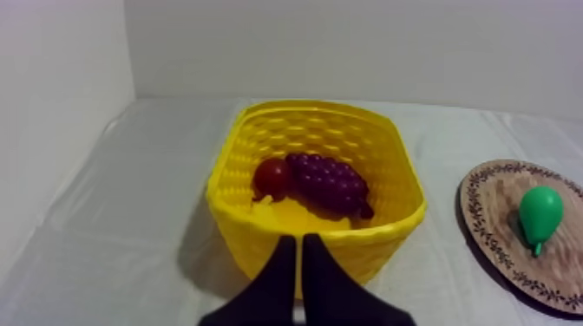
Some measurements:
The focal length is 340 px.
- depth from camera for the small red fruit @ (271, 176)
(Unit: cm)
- Approx. 41 cm.
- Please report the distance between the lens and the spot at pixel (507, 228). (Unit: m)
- Approx. 0.39 m.
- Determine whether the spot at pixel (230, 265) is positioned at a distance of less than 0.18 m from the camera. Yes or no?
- No.
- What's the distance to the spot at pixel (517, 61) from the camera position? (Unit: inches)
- Approx. 25 in.
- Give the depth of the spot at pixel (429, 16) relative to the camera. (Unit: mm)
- Approx. 609 mm.
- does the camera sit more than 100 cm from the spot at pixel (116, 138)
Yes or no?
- No.
